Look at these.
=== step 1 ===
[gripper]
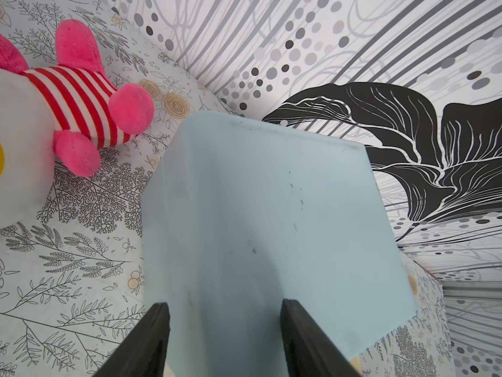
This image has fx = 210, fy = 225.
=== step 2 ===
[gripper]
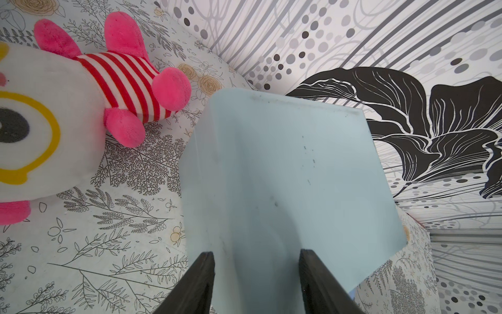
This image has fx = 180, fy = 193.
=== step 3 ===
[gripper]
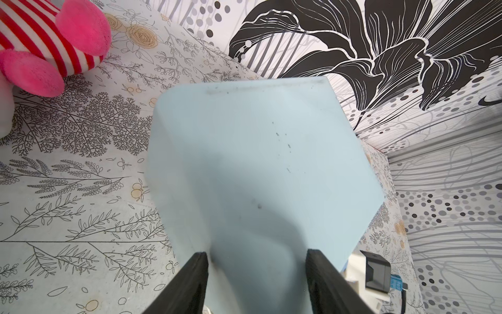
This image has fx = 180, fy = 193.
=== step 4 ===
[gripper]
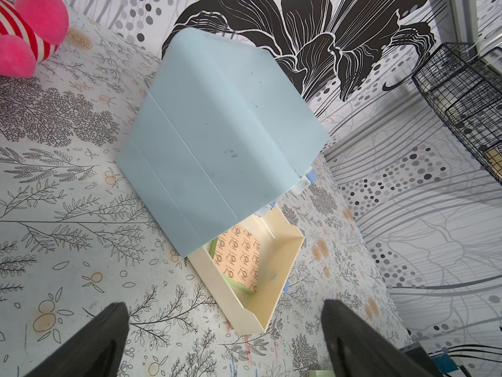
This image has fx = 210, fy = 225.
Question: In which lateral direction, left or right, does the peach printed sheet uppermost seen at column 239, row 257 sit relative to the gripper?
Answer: Right.

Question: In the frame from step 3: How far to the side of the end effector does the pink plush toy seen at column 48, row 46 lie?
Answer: Left 18.0 cm.

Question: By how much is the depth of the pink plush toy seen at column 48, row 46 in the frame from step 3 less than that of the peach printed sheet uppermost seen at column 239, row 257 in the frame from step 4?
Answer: 13.6 cm.

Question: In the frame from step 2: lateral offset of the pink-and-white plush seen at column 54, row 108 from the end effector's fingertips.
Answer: Left 15.1 cm.

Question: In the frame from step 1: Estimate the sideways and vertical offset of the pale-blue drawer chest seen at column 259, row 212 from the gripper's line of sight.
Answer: Right 1.9 cm, up 2.9 cm.

